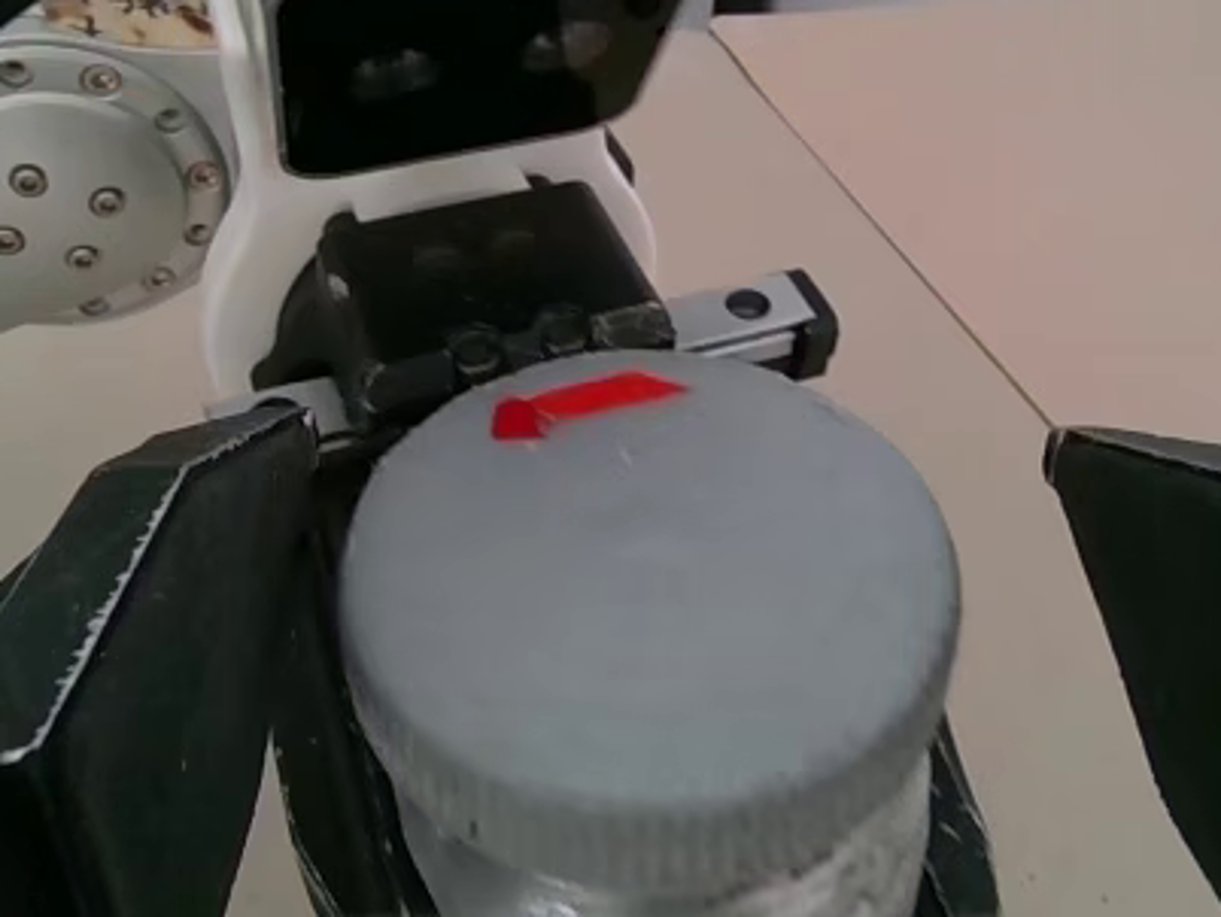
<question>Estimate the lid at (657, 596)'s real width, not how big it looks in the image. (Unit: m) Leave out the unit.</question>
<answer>0.04</answer>
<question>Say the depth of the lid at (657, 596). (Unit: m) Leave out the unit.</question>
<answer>0.08</answer>
